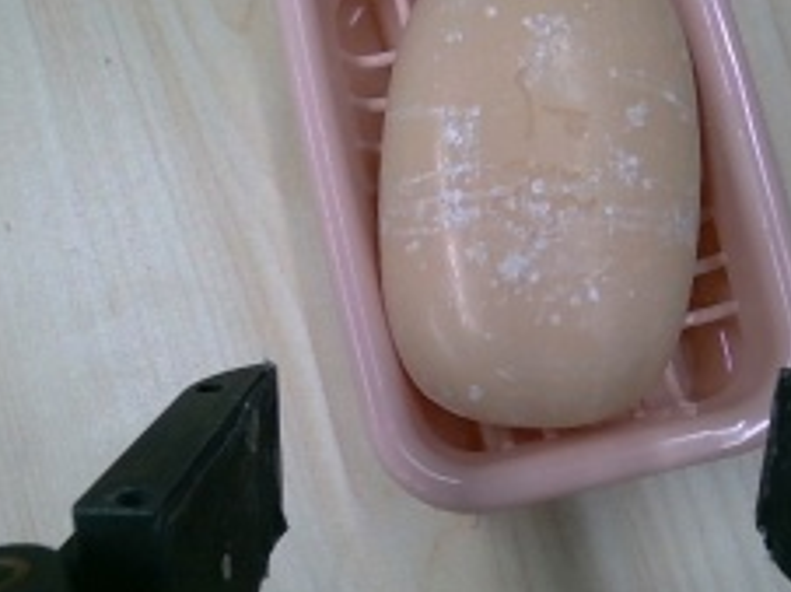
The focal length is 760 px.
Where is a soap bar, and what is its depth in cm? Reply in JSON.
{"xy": [544, 134], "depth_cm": 13.1}
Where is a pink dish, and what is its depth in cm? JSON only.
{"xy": [477, 467], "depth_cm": 13.7}
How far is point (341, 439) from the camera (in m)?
0.171
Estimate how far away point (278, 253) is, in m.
0.175
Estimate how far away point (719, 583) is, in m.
0.166
